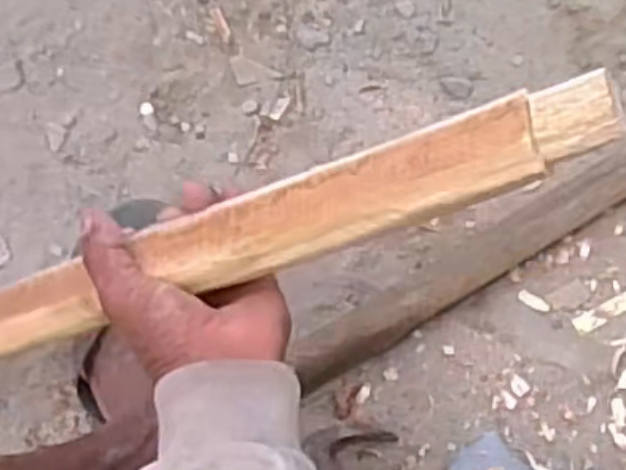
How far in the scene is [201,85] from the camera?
84.8cm

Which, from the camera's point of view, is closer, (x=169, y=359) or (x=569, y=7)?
(x=169, y=359)

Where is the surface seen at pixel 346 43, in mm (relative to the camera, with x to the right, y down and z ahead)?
(33, -176, 848)

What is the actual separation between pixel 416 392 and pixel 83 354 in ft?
0.853

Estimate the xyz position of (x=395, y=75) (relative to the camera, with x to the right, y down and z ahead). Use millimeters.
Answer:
(77, -146, 833)

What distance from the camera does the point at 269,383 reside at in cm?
45.8

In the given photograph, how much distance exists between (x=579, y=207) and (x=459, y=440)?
22.1 cm

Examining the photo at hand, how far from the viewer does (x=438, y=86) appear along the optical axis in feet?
2.687

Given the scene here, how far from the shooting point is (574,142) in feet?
1.351

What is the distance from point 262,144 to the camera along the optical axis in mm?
819

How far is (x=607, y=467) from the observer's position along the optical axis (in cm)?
68.0

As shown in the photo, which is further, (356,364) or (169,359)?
(356,364)

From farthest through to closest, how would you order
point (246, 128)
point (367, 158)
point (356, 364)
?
point (246, 128)
point (356, 364)
point (367, 158)

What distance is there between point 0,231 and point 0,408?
152 millimetres

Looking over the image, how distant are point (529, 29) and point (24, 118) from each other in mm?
461

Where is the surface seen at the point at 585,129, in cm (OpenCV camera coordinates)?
(12.7, -5.0, 40.9)

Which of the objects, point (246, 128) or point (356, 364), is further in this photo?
point (246, 128)

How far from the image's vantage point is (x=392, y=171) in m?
0.455

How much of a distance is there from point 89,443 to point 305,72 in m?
0.393

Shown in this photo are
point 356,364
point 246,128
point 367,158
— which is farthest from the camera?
point 246,128

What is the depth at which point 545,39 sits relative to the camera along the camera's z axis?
0.825m

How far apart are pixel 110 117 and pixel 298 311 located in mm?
252

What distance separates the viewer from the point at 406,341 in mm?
745
